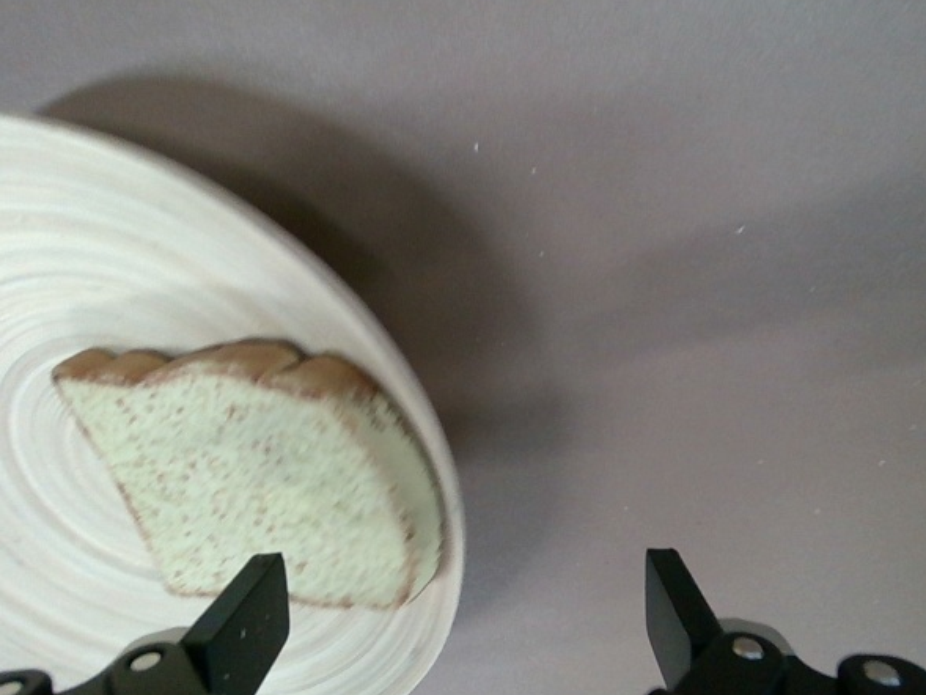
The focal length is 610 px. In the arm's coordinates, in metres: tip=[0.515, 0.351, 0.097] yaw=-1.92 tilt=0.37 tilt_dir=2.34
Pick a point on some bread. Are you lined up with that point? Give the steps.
Bread: pixel (242, 448)
Spot straight below the gripper: (518, 385)
Gap right in the picture ≈ -0.084 m
Gap up in the picture ≈ 0.003 m
Picture right, in the arm's axes = (cos(yaw), sin(yaw)) = (cos(-1.92), sin(-1.92)) = (-0.342, -0.940)
Picture up, in the arm's axes = (-sin(yaw), cos(yaw)) = (0.940, -0.342)
Move = gap right · picture right + gap up · picture up = -0.084 · (-0.342, -0.940) + 0.003 · (0.940, -0.342) = (0.032, 0.078) m
Target = tip + move = (0.515, 0.351) + (0.032, 0.078) = (0.547, 0.429) m
Length of the move = √(0.032² + 0.078²) = 0.084 m
Lined up (within 0.02 m)? 0.084 ≥ 0.02, so no
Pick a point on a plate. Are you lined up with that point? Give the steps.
Plate: pixel (128, 252)
Spot straight below the gripper: (518, 385)
Gap right in the picture ≈ -0.133 m
Gap up in the picture ≈ 0.061 m
Picture right, in the arm's axes = (cos(yaw), sin(yaw)) = (cos(-1.92), sin(-1.92)) = (-0.342, -0.940)
Picture up, in the arm's axes = (-sin(yaw), cos(yaw)) = (0.940, -0.342)
Move = gap right · picture right + gap up · picture up = -0.133 · (-0.342, -0.940) + 0.061 · (0.940, -0.342) = (0.103, 0.104) m
Target = tip + move = (0.515, 0.351) + (0.103, 0.104) = (0.618, 0.455) m
Length of the move = √(0.103² + 0.104²) = 0.146 m
Lined up (within 0.02 m)? 0.146 ≥ 0.02, so no
